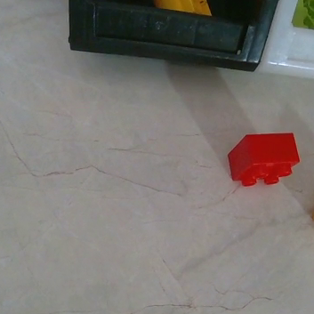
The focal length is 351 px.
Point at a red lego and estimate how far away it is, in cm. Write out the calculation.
Position in the image: (263, 157)
Edges: (229, 162), (299, 156)
Apparent size = √((299 − 229)² + (162 − 156)²) = 70 px
True size ≈ 4.3 cm
Distance = focal length × true size ÷ apparent size = 351 × 4.3 ÷ 70 = 21.6 cm
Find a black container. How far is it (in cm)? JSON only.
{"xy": [161, 28], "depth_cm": 21.0}
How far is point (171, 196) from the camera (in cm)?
22.1
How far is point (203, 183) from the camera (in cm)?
22.7
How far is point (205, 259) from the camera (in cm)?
21.4
